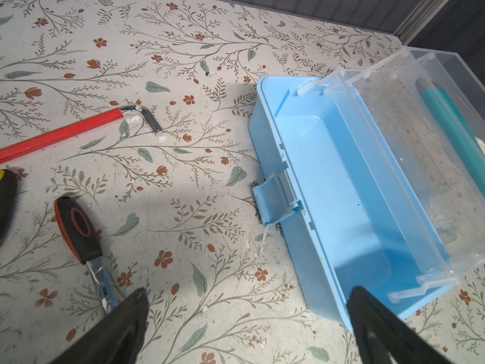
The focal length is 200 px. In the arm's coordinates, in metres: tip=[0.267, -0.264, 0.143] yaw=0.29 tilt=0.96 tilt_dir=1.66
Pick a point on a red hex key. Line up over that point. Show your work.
Red hex key: pixel (52, 139)
Where the gripper would land: (210, 296)
Gap right in the image ≈ -0.176 m
Gap up in the image ≈ 0.138 m
Image right, in the arm's axes = (cos(yaw), sin(yaw)) = (cos(0.29), sin(0.29)) = (0.958, 0.286)
Image up, in the arm's axes = (-sin(yaw), cos(yaw)) = (-0.286, 0.958)
Move = gap right × image right + gap up × image up = -0.176 × (0.958, 0.286) + 0.138 × (-0.286, 0.958) = (-0.208, 0.082) m
Target = tip + move = (0.267, -0.264) + (-0.208, 0.082) = (0.059, -0.182) m
Length of the move = √((-0.208)² + 0.082²) = 0.224 m
Already lined up (within 0.02 m)? 0.224 ≥ 0.02, so no
